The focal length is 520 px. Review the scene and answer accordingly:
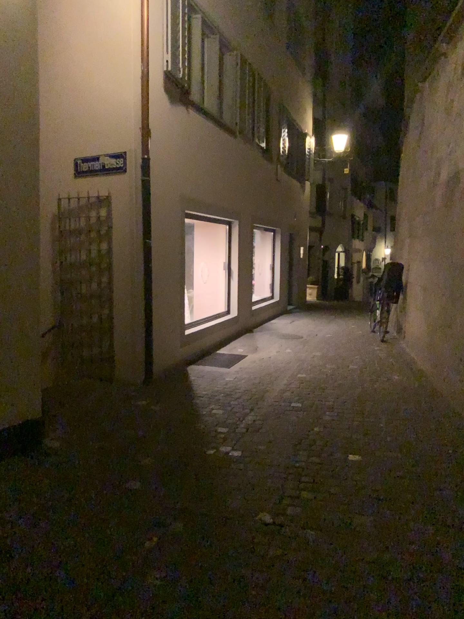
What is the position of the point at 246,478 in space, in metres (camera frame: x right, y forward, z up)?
(0.11, 3.53, -1.20)

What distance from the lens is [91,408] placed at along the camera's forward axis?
463 cm

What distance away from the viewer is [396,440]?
4070 millimetres

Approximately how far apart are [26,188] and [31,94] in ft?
2.20

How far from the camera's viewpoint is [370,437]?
414 centimetres

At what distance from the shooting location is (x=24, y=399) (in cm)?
390

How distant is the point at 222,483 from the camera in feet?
11.3

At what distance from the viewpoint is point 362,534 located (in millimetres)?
2811

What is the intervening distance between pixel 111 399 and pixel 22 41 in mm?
3039

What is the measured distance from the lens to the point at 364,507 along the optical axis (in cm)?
309

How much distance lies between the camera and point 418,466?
363cm

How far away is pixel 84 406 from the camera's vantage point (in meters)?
4.67

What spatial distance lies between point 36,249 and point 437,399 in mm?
3885

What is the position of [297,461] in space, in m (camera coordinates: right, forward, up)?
(0.48, 3.76, -1.16)

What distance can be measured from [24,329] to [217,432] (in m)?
1.76

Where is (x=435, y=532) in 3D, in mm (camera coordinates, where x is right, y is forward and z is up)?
(1119, 2828, -1257)
